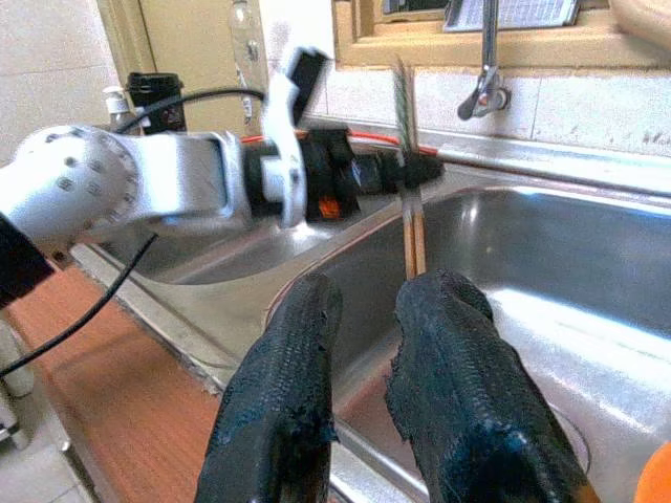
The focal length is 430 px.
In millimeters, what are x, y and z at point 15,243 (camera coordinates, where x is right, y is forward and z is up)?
(-162, 211, 2)

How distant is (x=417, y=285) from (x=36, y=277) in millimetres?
221

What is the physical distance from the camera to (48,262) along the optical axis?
0.747ft

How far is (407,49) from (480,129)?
0.567ft

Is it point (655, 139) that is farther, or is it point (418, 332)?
point (655, 139)

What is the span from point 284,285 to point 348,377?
0.15m

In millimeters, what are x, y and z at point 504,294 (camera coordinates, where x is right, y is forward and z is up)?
(212, 525, -59)

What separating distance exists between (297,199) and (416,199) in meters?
0.09

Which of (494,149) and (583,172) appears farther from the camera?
(494,149)

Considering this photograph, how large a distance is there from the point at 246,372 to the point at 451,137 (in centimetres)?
60.0

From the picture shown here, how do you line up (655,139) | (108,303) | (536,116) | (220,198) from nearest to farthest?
(220,198)
(108,303)
(655,139)
(536,116)

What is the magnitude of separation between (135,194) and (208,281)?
43.5cm

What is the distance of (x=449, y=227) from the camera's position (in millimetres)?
501

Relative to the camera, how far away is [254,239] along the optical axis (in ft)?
2.46

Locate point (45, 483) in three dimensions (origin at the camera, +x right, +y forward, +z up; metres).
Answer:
(-0.723, 1.048, -0.588)

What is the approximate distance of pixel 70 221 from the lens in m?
0.22

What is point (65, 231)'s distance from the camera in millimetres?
223

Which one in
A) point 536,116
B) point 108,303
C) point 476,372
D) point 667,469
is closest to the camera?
point 476,372

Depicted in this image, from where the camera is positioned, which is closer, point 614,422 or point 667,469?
point 667,469

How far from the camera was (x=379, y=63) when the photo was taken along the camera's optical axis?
0.68 m

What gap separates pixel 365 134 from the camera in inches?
26.81

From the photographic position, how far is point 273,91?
28.3cm

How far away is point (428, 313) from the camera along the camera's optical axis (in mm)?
80
